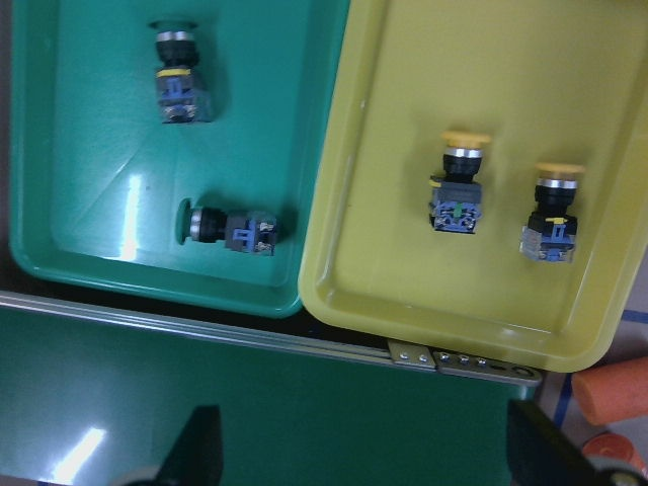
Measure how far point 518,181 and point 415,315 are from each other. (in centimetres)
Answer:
Estimated: 14.1 centimeters.
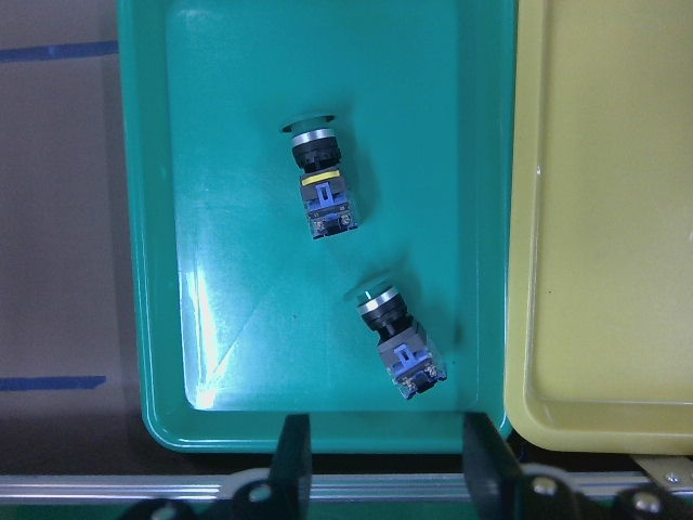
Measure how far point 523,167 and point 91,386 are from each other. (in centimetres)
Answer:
Estimated: 33.9 centimeters.
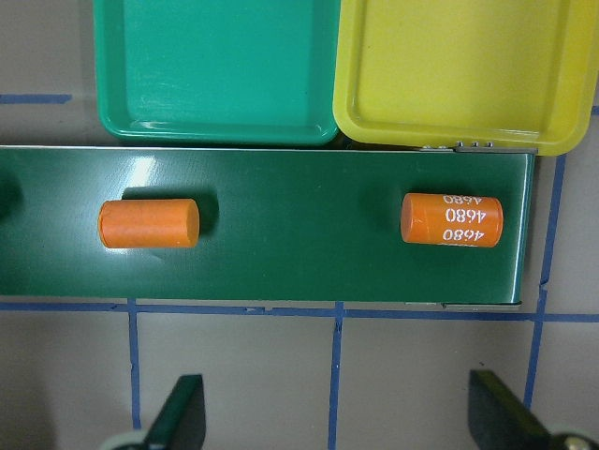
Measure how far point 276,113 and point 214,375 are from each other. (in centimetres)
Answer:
Estimated: 31.8 centimeters.
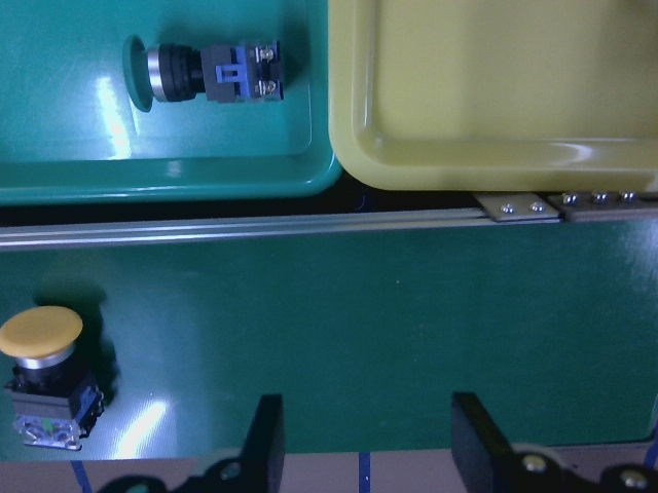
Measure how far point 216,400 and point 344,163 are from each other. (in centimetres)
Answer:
Estimated: 15.6 centimeters.
